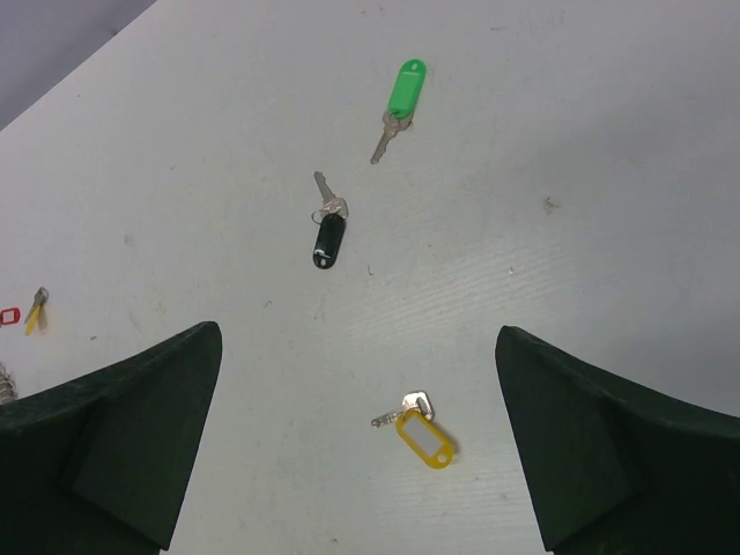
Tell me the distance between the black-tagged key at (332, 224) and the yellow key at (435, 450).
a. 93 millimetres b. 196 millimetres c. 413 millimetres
b. 196 millimetres
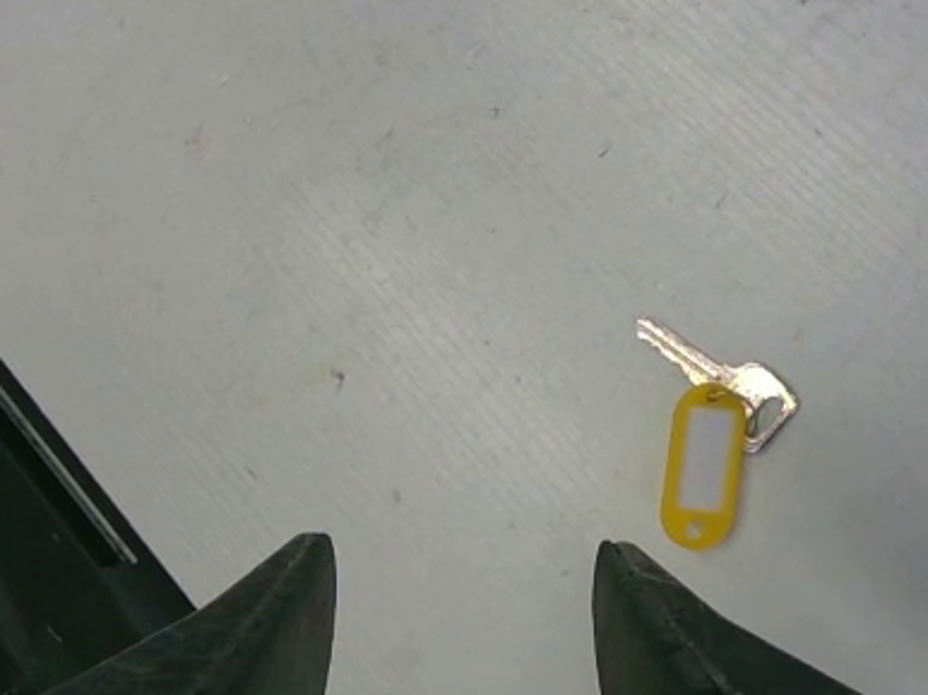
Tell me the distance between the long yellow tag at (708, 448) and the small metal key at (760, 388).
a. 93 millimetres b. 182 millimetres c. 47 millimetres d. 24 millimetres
d. 24 millimetres
